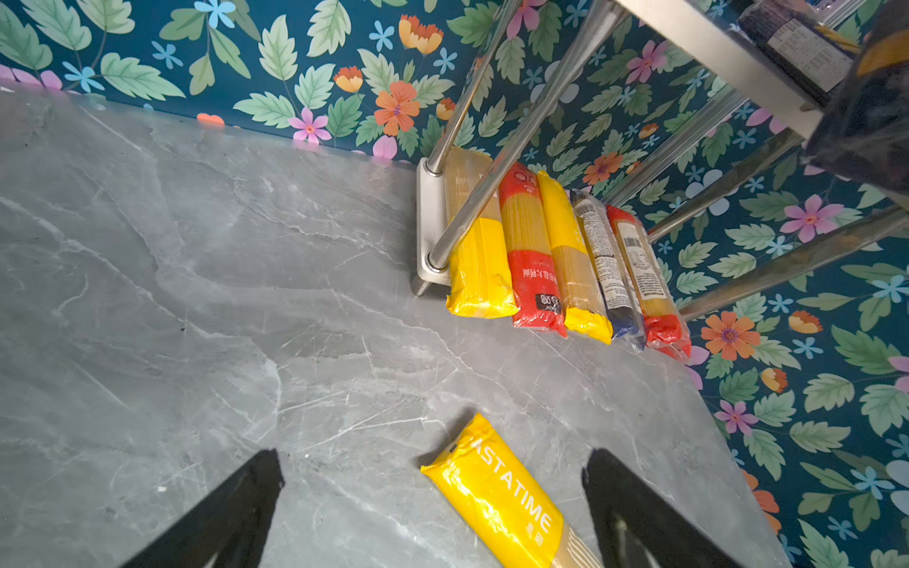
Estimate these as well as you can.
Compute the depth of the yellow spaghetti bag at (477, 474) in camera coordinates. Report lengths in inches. 13.0 in
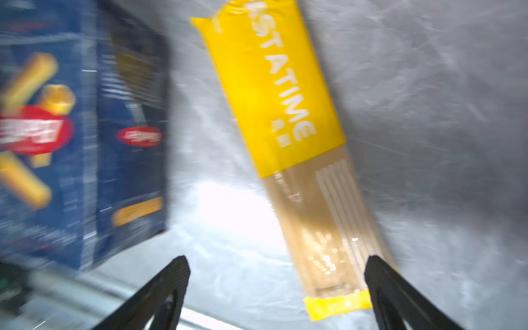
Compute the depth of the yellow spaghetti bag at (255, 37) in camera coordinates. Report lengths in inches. 5.8 in
